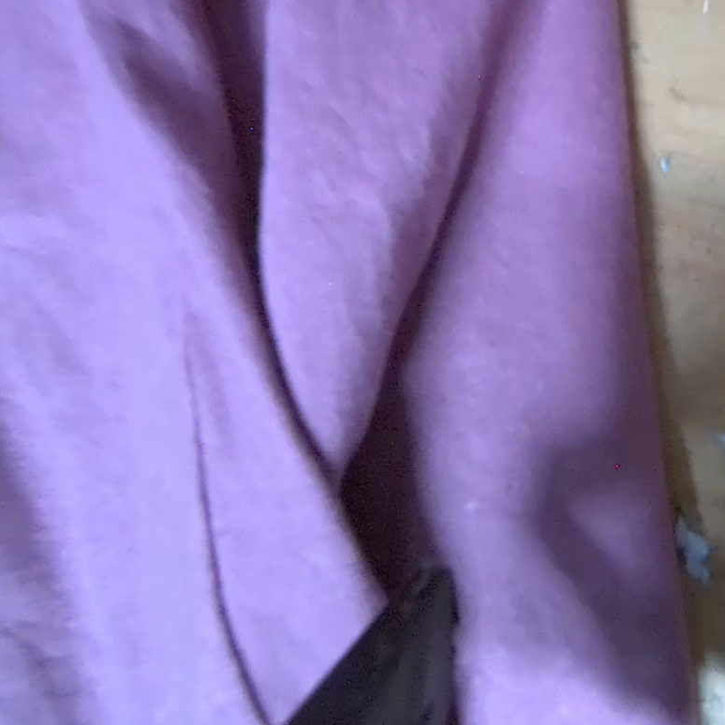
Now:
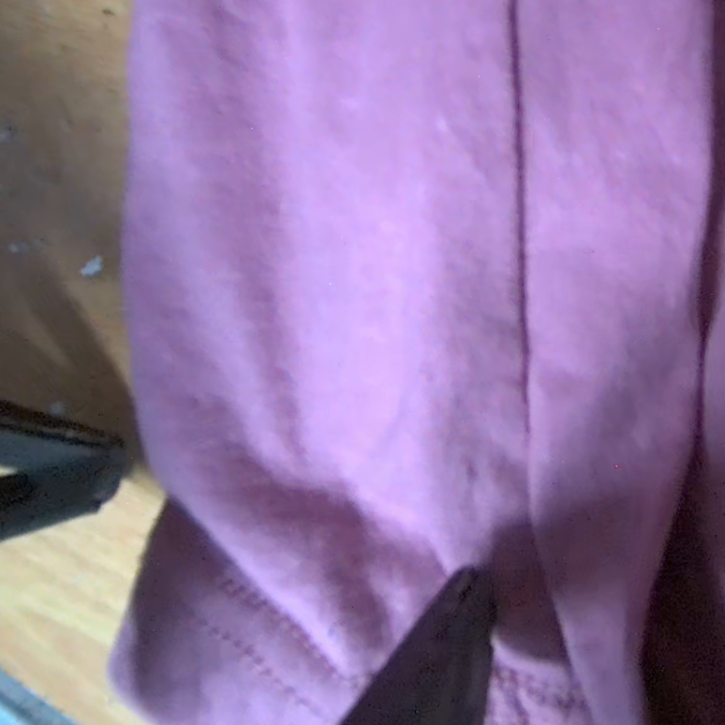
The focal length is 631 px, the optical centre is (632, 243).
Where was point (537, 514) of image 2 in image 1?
out of view
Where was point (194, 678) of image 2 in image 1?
out of view
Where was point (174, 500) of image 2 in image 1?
out of view
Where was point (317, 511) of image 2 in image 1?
out of view
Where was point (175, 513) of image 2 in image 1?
out of view
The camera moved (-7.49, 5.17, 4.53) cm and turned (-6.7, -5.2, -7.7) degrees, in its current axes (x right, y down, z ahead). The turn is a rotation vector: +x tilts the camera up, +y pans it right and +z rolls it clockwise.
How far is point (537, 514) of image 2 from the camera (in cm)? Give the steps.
Same point in image 1: out of view, so can't triangulate
Depth ≈ 9.4 cm
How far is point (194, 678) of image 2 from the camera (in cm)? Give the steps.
Same point in image 1: out of view, so can't triangulate
Depth ≈ 12.1 cm
